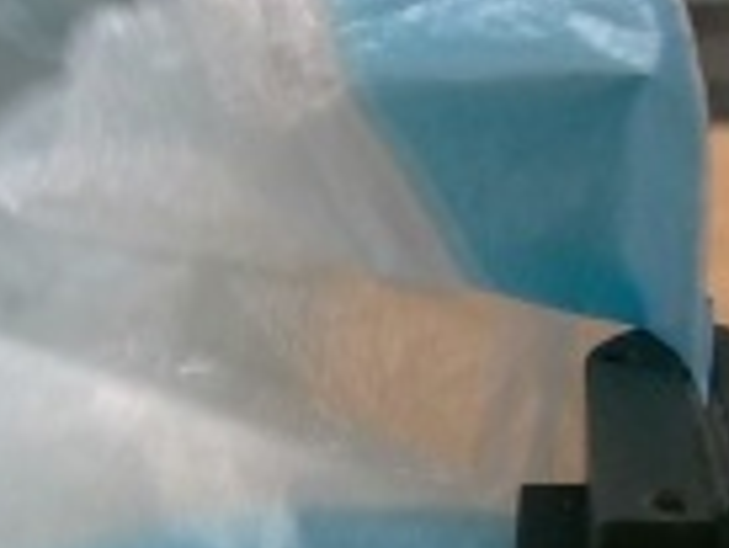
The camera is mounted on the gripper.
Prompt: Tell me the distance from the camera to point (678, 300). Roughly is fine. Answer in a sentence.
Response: It's about 11 centimeters away.

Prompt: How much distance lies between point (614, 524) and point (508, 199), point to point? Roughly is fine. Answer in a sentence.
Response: I'd say 5 centimeters.

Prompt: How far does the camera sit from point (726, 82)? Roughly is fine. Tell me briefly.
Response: Roughly 183 centimeters.

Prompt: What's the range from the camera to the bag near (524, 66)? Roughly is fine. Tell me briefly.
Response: Approximately 11 centimeters.

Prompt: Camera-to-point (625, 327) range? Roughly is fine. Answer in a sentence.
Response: It's 12 centimeters away.

